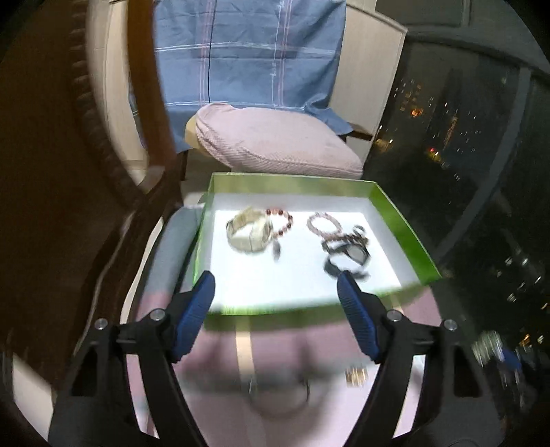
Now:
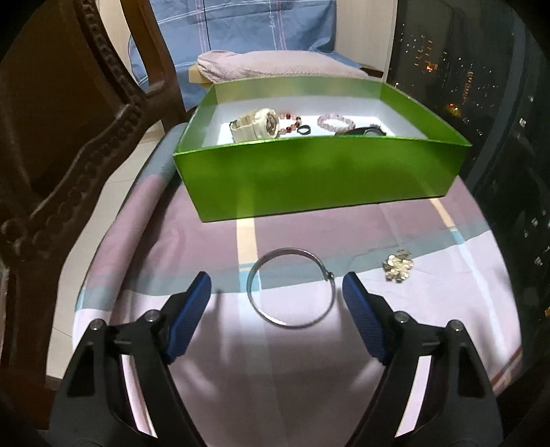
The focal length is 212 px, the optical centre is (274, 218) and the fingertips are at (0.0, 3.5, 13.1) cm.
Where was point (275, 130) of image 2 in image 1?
[269, 236]
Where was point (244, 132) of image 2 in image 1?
[240, 241]
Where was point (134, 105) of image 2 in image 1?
[137, 213]
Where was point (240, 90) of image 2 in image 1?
[238, 184]
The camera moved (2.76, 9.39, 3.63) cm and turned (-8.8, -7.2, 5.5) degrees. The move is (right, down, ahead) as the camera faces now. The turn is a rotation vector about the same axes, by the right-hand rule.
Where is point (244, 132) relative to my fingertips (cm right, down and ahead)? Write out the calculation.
Match in image 1: (240, 241)
Lens distortion: too large to triangulate
Estimated depth ≈ 24.0 cm
Right of the camera ≈ -3.7 cm
Down from the camera ≈ -10.5 cm
From the fingertips = (right, down, depth) − fingertips = (-3.7, -10.5, 24.0) − (0.0, 3.5, 13.1) = (-3.7, -14.0, 10.9) cm
Between the fingers? no
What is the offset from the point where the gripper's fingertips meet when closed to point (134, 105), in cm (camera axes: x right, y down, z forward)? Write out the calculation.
Match in image 1: (137, 213)
Lens distortion: too large to triangulate
Estimated depth ≈ 15.8 cm
Right of the camera ≈ -14.3 cm
Down from the camera ≈ -11.5 cm
From the fingertips = (right, down, depth) − fingertips = (-14.3, -11.5, 15.8) − (0.0, 3.5, 13.1) = (-14.3, -15.0, 2.7) cm
Between the fingers? no
